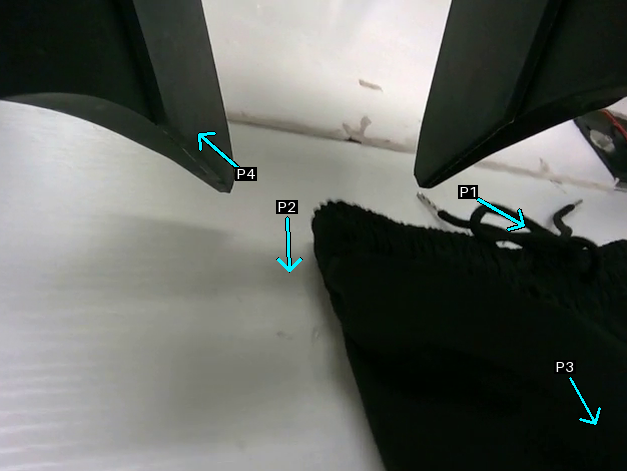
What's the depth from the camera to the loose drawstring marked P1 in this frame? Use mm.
244 mm
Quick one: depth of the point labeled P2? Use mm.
173 mm
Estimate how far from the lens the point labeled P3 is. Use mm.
162 mm
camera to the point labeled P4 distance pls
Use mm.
103 mm
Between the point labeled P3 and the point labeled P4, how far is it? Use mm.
188 mm
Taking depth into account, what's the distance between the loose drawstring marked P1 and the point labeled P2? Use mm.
159 mm
